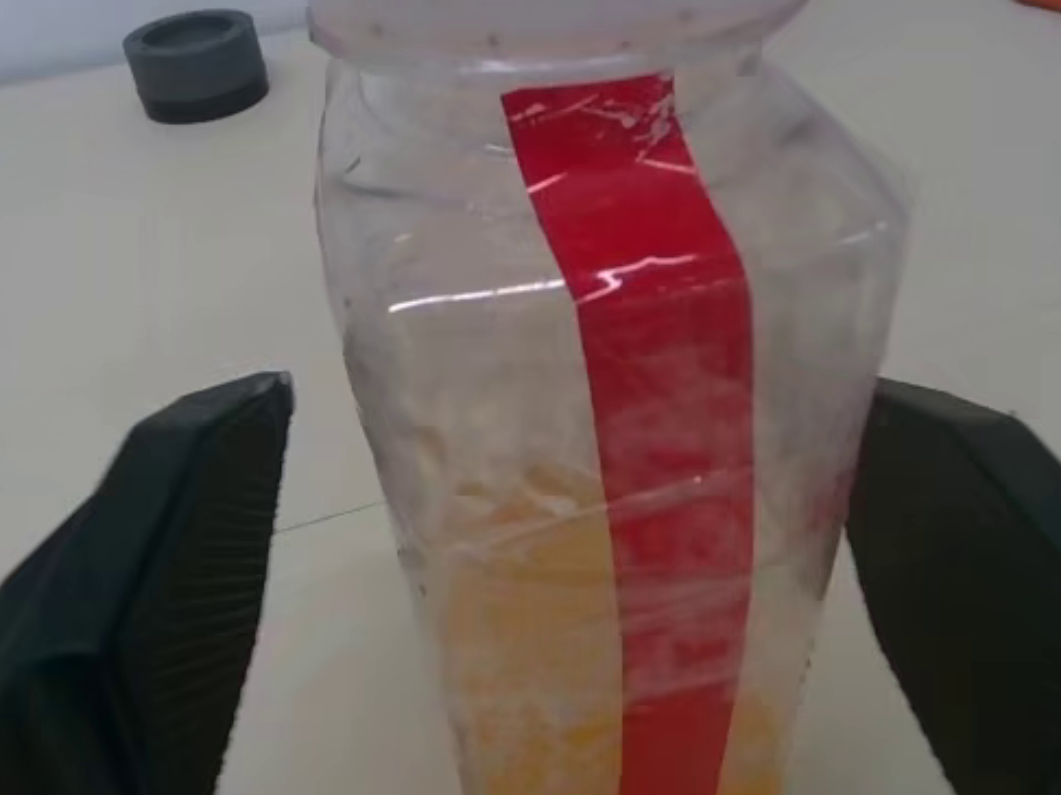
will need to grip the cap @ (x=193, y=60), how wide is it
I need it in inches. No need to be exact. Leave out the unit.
2
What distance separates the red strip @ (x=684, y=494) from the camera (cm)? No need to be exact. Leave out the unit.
7
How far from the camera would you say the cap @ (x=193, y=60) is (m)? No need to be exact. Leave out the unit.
0.39
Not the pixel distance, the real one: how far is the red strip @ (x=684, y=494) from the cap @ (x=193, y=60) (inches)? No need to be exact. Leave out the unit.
15
